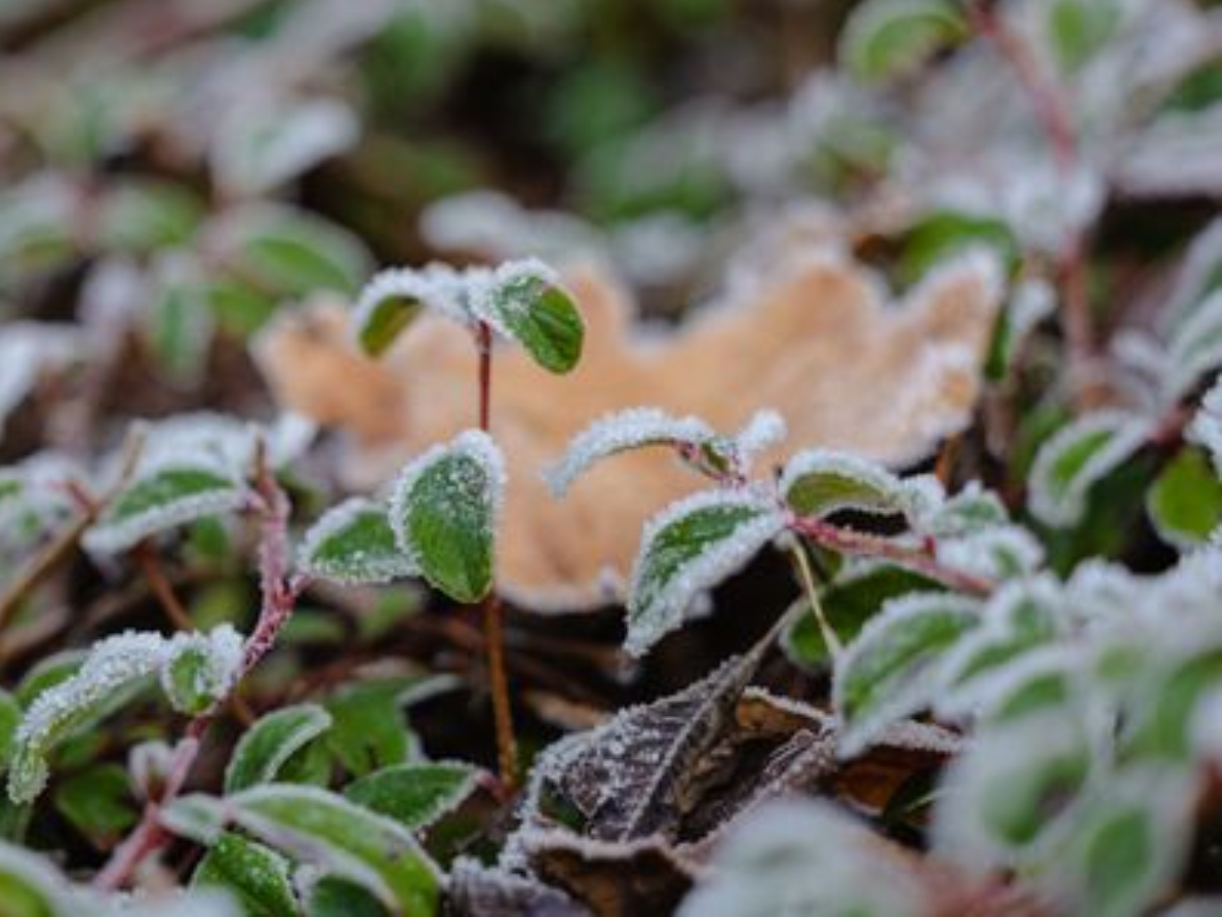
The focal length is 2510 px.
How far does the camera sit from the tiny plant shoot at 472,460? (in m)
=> around 0.243 metres
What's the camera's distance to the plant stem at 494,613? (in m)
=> around 0.260 metres
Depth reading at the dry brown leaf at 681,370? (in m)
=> around 0.311 metres
